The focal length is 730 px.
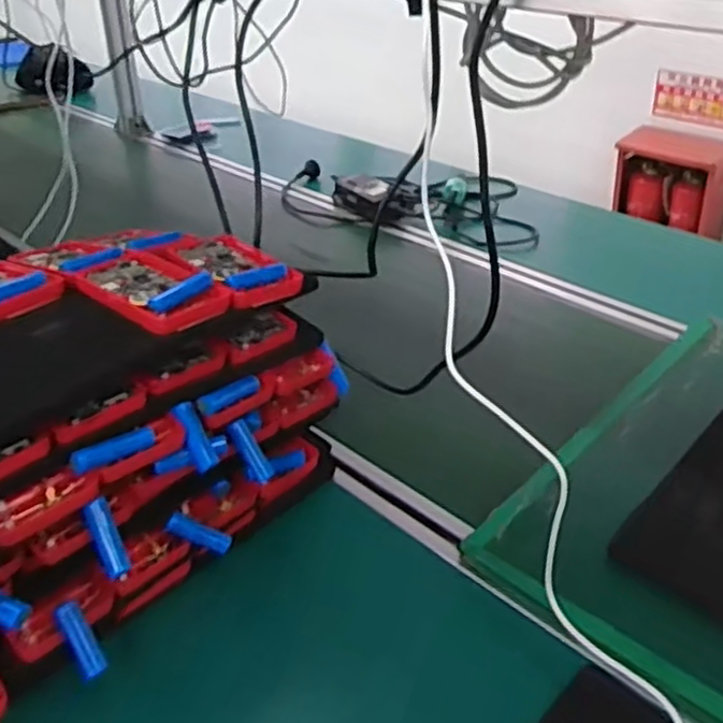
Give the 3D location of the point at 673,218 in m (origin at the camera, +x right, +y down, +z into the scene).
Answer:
(1.025, -0.467, 2.242)

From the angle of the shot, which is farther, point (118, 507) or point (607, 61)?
point (607, 61)

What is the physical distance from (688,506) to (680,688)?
0.486ft

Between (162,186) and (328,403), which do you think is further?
(162,186)

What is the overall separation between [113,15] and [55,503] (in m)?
1.376

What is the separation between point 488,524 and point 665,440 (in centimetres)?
20.7

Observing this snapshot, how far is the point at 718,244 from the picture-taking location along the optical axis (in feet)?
6.600

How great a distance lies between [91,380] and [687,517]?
0.470 metres

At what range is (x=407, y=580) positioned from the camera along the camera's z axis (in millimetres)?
657

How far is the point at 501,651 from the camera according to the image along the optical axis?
613 millimetres

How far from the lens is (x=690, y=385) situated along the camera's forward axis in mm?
765

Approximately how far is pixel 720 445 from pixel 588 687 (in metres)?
0.264

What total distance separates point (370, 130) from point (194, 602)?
1.025 meters

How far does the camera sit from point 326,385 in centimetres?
65.3

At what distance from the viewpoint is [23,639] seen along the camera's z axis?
54.2 centimetres

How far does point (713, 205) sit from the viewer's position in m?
2.089

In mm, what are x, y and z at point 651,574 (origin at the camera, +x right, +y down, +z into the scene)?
(232, 165, 583)

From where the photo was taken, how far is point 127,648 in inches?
23.00

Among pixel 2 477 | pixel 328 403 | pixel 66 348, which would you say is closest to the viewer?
pixel 2 477

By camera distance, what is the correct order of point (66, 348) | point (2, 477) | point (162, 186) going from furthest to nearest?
point (162, 186), point (66, 348), point (2, 477)

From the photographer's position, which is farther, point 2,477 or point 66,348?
point 66,348

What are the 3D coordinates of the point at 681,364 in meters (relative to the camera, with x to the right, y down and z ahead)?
(0.367, 0.003, 0.803)

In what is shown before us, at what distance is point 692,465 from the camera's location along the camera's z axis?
0.635 m
